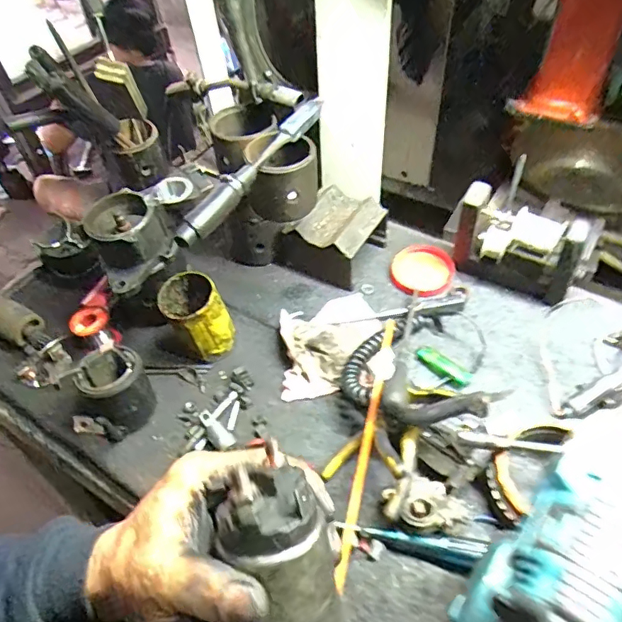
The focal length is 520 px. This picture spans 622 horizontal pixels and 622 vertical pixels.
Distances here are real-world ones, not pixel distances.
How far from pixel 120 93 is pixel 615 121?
2.021 meters

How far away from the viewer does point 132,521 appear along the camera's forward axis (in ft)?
0.926

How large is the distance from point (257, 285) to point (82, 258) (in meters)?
0.248

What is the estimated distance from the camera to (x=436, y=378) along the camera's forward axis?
651mm

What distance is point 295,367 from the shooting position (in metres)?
0.665

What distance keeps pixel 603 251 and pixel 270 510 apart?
943mm

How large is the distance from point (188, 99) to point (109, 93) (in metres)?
0.281

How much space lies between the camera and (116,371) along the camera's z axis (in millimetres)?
626

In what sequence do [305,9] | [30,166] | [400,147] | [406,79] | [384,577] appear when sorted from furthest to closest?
1. [30,166]
2. [400,147]
3. [406,79]
4. [305,9]
5. [384,577]

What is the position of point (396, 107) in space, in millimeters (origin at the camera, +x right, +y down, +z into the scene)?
(179, -427, 1090)

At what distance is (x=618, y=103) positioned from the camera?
1.885 m

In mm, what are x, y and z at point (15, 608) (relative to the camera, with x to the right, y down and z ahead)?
(-163, 164, 287)

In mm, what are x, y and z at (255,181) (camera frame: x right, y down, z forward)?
(-63, -148, 592)

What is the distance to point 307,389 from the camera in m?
0.658

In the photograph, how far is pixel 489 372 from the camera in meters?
0.657

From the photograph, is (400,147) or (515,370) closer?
(515,370)

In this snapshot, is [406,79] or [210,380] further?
[406,79]

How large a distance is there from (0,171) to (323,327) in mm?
1497

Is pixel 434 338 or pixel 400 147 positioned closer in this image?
pixel 434 338

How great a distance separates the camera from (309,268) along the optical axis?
77.1cm

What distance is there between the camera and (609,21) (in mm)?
707

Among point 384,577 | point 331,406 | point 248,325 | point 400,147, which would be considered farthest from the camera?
point 400,147

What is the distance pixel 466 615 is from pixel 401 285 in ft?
1.545
